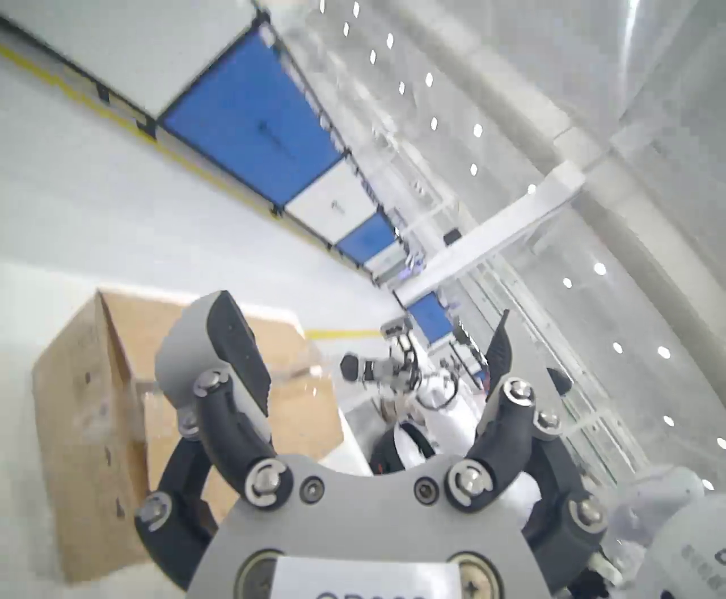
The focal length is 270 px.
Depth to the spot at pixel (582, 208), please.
5.86 metres.
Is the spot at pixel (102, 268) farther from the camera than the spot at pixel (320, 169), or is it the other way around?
The spot at pixel (320, 169).
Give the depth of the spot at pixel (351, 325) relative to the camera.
3.35 metres.
